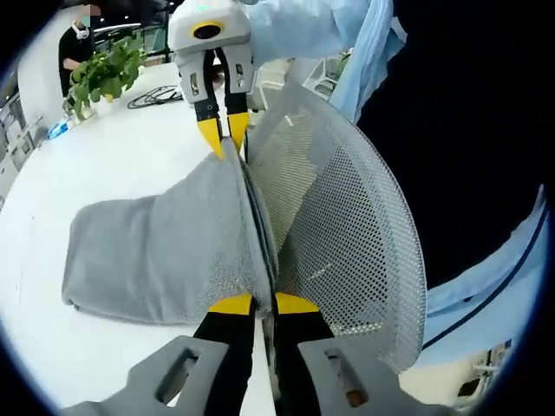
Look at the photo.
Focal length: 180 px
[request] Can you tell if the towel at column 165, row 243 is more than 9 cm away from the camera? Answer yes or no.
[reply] yes
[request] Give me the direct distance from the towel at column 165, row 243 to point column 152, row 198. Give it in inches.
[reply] It comes to 4 in.
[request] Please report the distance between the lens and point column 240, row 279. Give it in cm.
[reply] The camera is 12 cm from point column 240, row 279.
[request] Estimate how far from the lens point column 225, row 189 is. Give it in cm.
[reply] It's roughly 17 cm from the lens.
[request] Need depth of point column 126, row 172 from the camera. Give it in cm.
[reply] Around 29 cm.
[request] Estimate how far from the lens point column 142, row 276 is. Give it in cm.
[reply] The depth is 18 cm.
